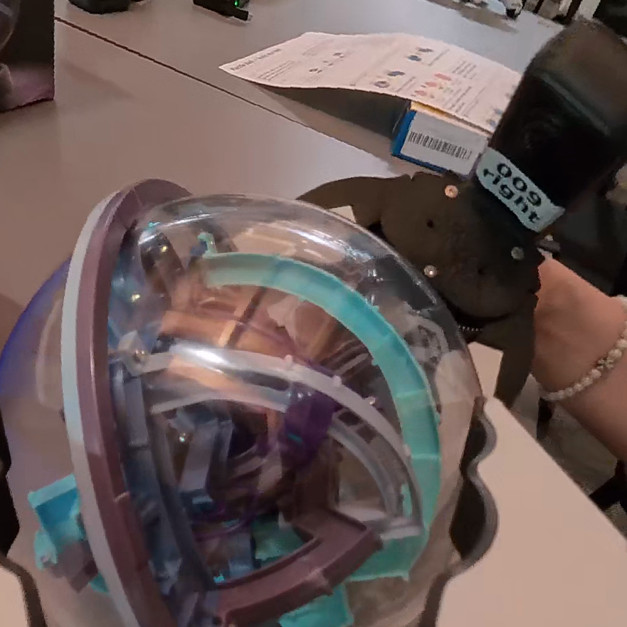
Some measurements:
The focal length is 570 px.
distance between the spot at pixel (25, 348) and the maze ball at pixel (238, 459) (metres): 0.062
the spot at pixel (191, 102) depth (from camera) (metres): 0.629
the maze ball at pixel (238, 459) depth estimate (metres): 0.122
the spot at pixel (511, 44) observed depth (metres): 1.317
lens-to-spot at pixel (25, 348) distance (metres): 0.137
